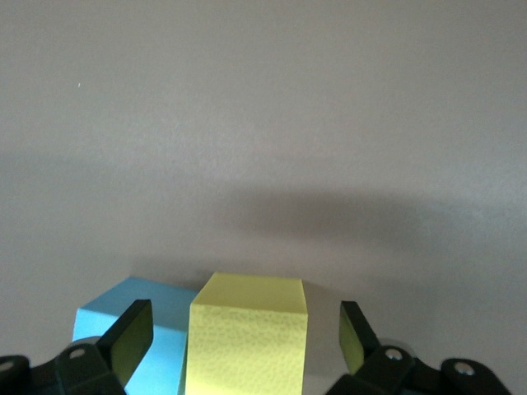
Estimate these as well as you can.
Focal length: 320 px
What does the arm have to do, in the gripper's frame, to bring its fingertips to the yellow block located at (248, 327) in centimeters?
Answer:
0.1 centimeters right, 0.0 centimeters down, 0.5 centimeters back
